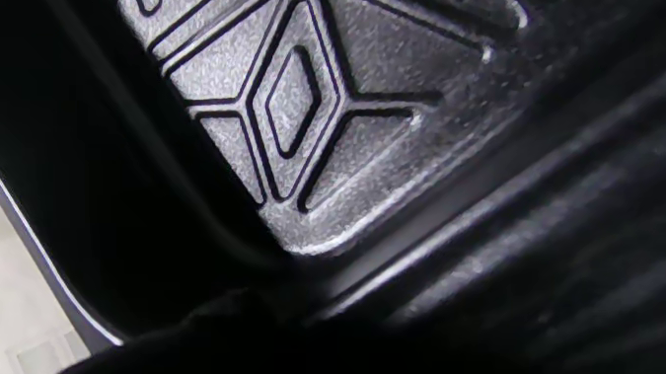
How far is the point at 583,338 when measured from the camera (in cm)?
9.9

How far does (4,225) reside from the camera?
52.4 cm

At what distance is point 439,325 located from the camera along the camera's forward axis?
0.107 m

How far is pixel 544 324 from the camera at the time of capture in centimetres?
10.1

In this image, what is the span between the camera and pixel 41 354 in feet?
1.575

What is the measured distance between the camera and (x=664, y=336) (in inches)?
3.73

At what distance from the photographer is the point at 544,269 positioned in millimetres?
98

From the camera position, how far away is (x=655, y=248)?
9.1cm

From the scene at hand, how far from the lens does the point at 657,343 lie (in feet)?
0.313
